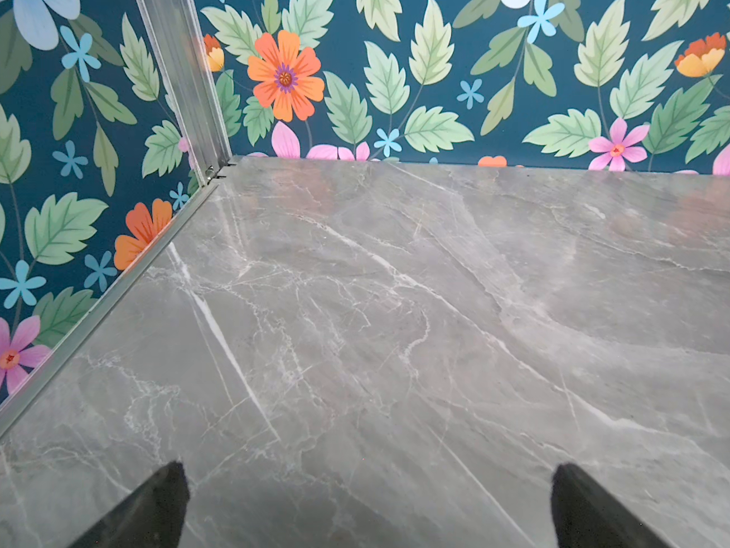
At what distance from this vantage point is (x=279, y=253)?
1.018ft

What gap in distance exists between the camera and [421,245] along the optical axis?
0.31 metres

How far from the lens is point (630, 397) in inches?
7.94

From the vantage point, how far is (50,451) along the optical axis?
0.20 m

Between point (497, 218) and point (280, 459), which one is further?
point (497, 218)

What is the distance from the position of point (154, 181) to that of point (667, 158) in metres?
0.57

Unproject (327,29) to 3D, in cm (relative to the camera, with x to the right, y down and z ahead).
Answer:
(-3.9, -23.8, 38.9)

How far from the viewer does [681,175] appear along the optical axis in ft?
1.23

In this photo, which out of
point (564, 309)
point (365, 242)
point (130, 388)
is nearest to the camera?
point (130, 388)

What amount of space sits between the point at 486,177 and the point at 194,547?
0.38 meters

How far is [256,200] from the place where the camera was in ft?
1.22

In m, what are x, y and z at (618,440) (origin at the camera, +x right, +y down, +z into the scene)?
(0.127, 0.078, 0.185)

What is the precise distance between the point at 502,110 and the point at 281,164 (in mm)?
250

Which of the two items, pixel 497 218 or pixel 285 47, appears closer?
pixel 497 218

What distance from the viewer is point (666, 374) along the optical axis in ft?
0.69

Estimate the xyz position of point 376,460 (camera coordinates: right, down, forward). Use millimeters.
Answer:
(5, 86, 184)

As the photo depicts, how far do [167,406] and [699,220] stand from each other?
0.43m

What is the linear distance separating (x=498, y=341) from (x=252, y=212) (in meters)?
0.25

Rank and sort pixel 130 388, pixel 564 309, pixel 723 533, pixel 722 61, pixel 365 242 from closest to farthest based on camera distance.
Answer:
pixel 723 533
pixel 130 388
pixel 564 309
pixel 365 242
pixel 722 61

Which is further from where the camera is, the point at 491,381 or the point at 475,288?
the point at 475,288

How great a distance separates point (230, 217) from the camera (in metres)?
0.35

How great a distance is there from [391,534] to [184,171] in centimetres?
44.3

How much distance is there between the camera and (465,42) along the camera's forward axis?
376 mm
